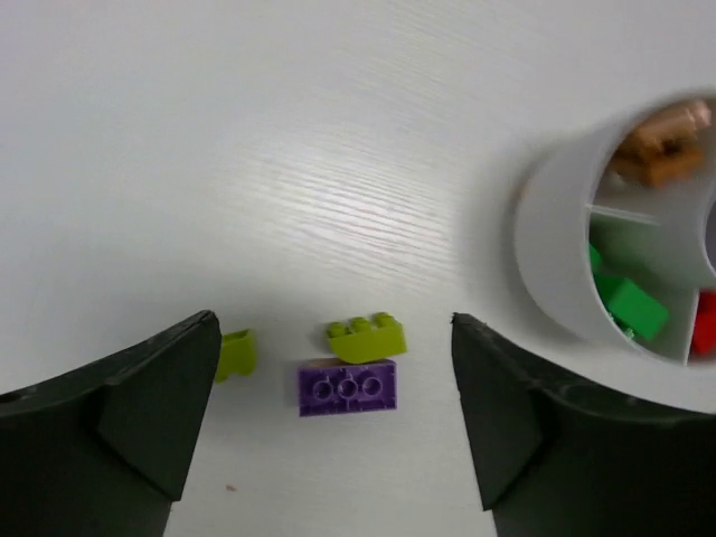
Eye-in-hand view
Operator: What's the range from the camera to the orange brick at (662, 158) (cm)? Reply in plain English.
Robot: The z-distance from the camera to the orange brick at (662, 158) is 24 cm.
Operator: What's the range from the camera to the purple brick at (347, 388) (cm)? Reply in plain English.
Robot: The z-distance from the camera to the purple brick at (347, 388) is 28 cm.
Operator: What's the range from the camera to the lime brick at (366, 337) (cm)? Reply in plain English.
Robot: The z-distance from the camera to the lime brick at (366, 337) is 27 cm.
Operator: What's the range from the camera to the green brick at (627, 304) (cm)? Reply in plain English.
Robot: The z-distance from the camera to the green brick at (627, 304) is 23 cm.
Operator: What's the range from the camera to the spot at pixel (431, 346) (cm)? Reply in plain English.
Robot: The z-distance from the camera to the spot at pixel (431, 346) is 31 cm.
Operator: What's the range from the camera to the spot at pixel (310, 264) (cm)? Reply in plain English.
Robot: The z-distance from the camera to the spot at pixel (310, 264) is 30 cm.
